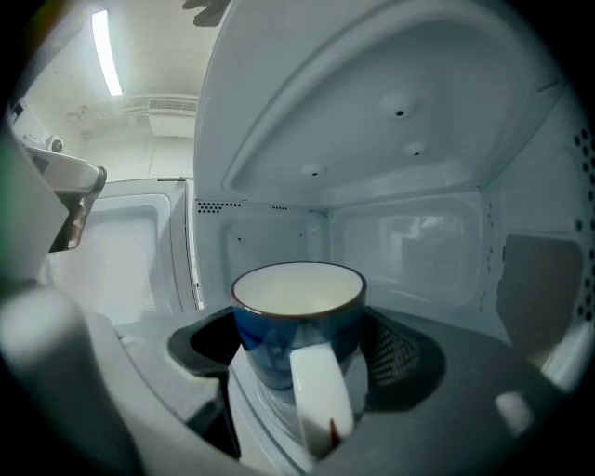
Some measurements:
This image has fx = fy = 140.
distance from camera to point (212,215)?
18.3 cm.

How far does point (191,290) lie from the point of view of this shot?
16.6 cm.

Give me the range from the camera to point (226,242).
20.2 cm.

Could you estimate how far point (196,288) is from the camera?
17.0 cm.

